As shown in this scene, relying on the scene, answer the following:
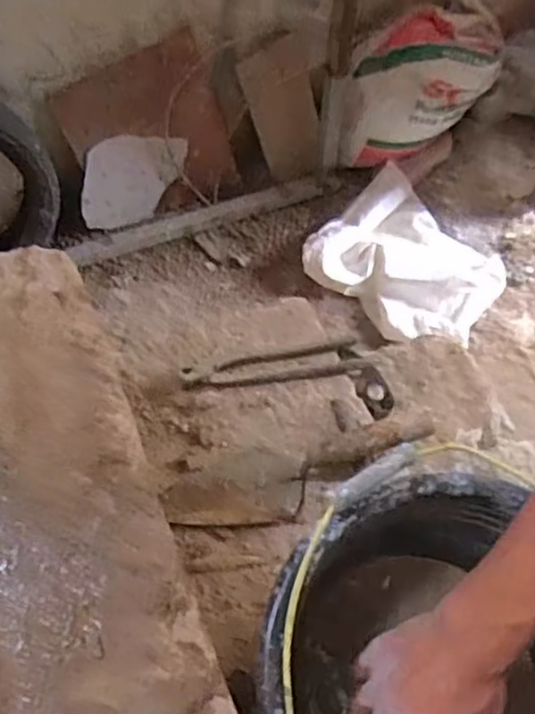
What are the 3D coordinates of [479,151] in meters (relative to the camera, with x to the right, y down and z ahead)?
(0.542, -0.525, 1.904)

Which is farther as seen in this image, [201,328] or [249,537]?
[201,328]

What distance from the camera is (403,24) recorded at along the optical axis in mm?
1612

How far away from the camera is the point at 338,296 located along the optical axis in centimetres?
174.4

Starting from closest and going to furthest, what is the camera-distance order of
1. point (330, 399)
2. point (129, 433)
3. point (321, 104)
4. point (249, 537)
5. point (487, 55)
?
1. point (129, 433)
2. point (249, 537)
3. point (330, 399)
4. point (487, 55)
5. point (321, 104)

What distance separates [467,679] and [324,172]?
1525 millimetres

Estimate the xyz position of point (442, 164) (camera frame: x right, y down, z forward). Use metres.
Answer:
(0.443, -0.486, 1.875)

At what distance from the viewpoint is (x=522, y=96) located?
1913 millimetres

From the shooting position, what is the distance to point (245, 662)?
673mm

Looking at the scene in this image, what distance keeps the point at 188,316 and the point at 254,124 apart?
1.575 ft

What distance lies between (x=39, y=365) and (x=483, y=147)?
5.413 feet

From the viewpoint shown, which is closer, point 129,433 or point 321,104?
point 129,433

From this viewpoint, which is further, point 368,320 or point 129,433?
point 368,320

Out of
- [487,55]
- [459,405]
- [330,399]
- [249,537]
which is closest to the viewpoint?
[249,537]

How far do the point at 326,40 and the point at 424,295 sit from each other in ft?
1.989

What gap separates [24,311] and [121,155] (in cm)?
120.9

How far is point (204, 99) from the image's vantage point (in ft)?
5.420

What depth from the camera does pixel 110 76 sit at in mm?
1536

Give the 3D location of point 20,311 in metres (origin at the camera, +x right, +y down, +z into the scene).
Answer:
(-0.190, -0.035, 0.540)

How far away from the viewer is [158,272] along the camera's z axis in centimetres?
175.6

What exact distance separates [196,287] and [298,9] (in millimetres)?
643

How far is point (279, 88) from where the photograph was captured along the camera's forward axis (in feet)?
5.478

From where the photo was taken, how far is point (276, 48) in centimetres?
160.9
